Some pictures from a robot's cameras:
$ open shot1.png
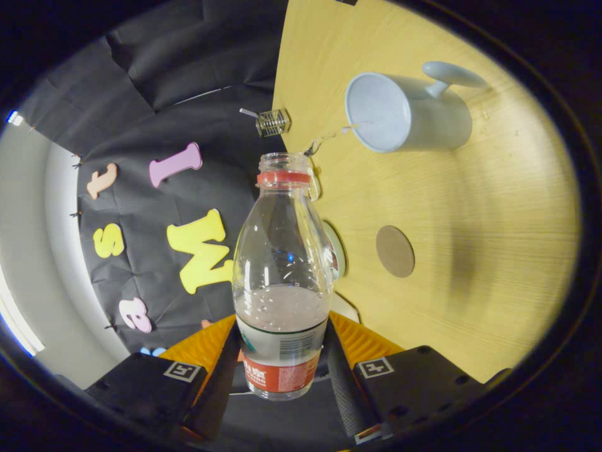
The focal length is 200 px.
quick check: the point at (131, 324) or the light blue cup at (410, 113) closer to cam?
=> the light blue cup at (410, 113)
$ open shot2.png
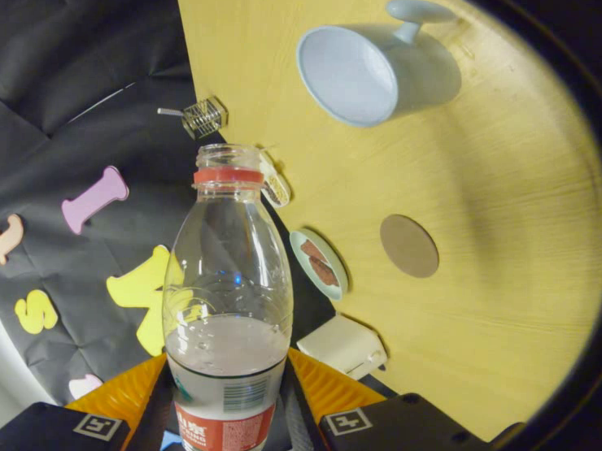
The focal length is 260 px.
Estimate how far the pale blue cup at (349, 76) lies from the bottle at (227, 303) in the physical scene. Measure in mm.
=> 166 mm
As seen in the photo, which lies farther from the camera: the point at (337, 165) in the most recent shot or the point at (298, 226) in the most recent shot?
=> the point at (298, 226) in the most recent shot
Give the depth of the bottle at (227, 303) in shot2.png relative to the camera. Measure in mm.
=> 93 mm
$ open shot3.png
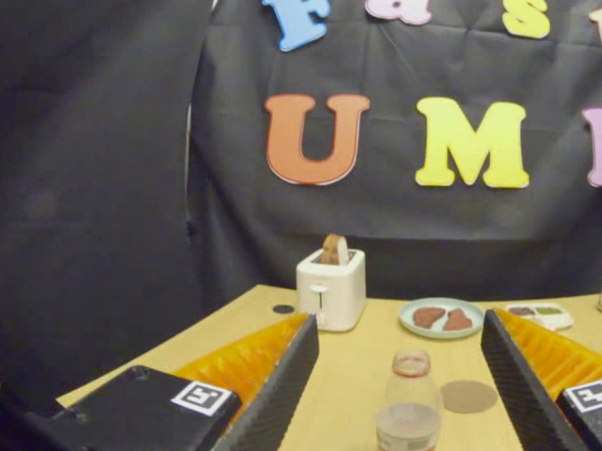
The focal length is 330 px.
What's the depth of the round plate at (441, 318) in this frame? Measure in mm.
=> 704 mm
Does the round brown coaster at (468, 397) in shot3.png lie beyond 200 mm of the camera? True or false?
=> true
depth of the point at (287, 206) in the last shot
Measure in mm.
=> 973 mm
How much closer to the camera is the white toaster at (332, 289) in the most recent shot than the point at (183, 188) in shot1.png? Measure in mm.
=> 115 mm
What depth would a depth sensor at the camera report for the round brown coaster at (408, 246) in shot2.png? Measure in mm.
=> 337 mm
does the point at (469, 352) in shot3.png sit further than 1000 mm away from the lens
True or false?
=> false
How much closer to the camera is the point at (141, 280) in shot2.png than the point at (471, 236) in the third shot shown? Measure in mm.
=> 154 mm
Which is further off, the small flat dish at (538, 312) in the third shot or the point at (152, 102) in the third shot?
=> the point at (152, 102) in the third shot
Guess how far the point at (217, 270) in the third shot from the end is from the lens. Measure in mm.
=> 756 mm
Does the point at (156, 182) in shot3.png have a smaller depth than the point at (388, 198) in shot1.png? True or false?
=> false
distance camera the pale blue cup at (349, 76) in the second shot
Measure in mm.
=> 141 mm
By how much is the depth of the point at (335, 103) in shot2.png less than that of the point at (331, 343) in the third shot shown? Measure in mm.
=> 470 mm
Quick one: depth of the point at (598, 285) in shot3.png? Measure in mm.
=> 733 mm
